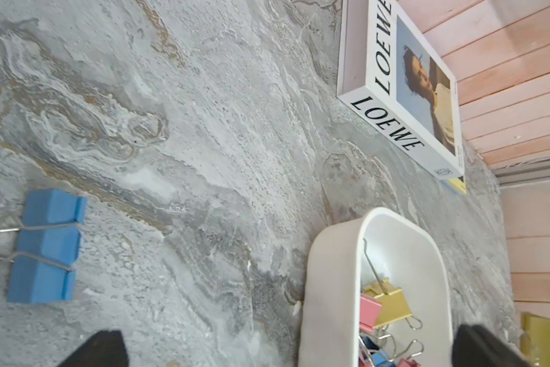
Would pushing the blue binder clip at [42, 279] toward the gripper mean moving it rightward in the camera's view? Yes
To move the blue binder clip toward the middle of the image, do I slide it right or left? Right
